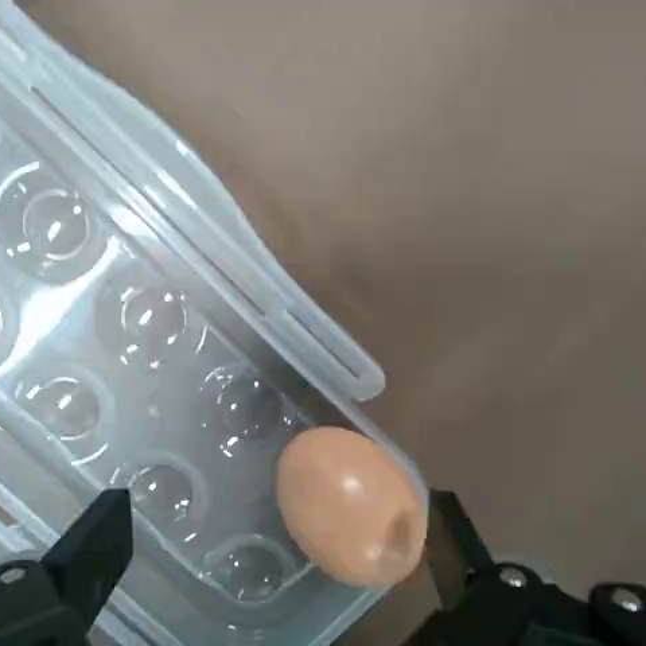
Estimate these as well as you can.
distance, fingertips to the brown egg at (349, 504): 2 cm.
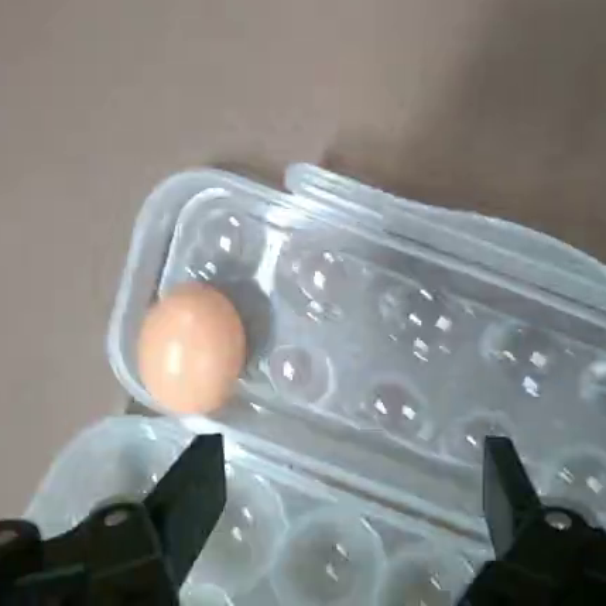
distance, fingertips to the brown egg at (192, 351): 9 cm.
